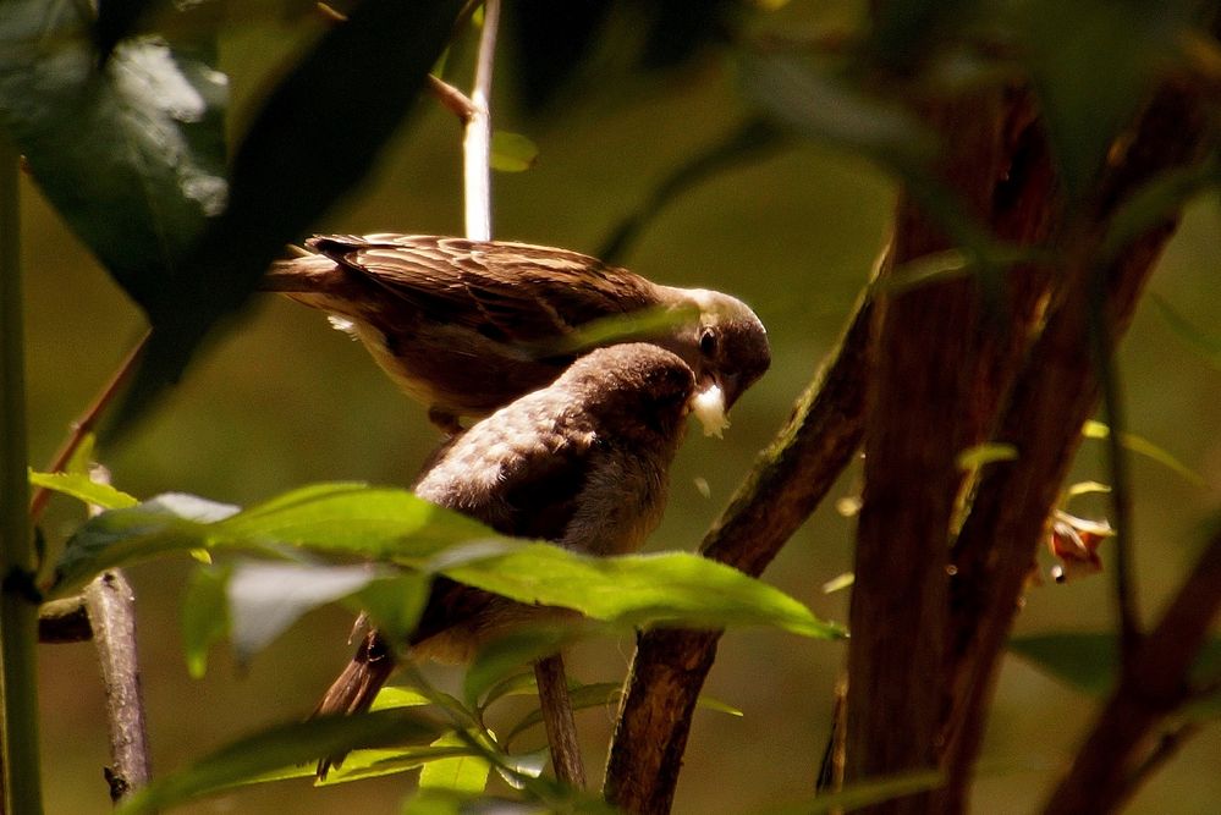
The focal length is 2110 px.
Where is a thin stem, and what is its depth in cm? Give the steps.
Pixel: (1115, 467)
Edges: (1096, 269), (1126, 668)
Apparent size = √((1126 − 1096)² + (668 − 269)²) = 400 px
Actual size ≈ 9.9 cm
Distance from the camera = focal length × actual size / apparent size = 2110 × 9.9 / 400 = 52.2 cm
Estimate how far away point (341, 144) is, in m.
0.512
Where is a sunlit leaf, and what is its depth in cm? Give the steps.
Pixel: (268, 528)
Edges: (70, 539), (480, 524)
Apparent size = √((480 − 70)² + (539 − 524)²) = 410 px
Actual size ≈ 11.7 cm
Distance from the camera = focal length × actual size / apparent size = 2110 × 11.7 / 410 = 60.2 cm
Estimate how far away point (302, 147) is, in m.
0.514
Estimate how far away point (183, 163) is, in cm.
64.5
